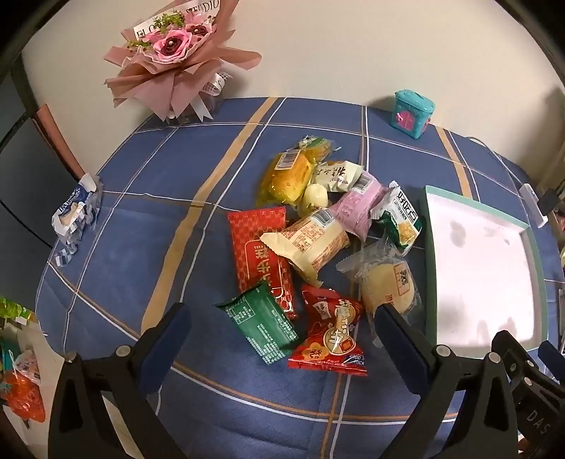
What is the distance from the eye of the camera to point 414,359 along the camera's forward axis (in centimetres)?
6.2

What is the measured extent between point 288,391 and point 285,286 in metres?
0.11

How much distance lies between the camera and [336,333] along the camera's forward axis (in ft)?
0.53

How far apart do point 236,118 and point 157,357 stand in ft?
1.60

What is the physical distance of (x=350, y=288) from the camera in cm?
22.6

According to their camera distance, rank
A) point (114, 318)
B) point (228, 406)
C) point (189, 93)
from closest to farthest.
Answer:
point (228, 406), point (114, 318), point (189, 93)

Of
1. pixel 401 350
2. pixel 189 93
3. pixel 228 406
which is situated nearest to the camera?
pixel 401 350

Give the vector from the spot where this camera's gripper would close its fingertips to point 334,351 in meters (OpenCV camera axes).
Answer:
(0.044, 0.056, 0.029)

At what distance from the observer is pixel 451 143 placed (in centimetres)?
35.3

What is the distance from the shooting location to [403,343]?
0.07 meters

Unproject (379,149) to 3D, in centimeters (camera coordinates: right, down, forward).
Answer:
(17.7, -16.8, 33.6)

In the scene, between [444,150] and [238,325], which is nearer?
[238,325]

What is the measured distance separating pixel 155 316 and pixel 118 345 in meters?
0.08

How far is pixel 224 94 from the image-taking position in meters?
0.48

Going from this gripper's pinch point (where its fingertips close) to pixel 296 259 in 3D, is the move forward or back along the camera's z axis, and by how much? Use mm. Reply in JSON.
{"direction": "forward", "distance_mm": 53}

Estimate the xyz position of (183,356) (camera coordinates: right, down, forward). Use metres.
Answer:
(-0.108, 0.126, 0.198)

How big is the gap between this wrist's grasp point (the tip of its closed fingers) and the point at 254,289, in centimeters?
6.0

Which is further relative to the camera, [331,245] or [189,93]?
[189,93]

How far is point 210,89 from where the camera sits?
338 millimetres

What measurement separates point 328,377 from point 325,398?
0.072ft

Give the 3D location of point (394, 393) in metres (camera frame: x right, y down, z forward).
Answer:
(0.117, 0.157, 0.161)

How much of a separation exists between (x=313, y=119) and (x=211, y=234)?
316 mm

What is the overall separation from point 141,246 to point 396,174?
412 mm

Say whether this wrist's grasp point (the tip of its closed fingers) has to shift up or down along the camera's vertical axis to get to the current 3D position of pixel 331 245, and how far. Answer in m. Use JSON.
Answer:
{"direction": "up", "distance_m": 0.032}

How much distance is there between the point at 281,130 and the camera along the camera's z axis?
0.38m

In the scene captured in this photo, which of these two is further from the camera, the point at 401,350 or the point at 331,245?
the point at 331,245

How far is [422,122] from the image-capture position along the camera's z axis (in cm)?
31.9
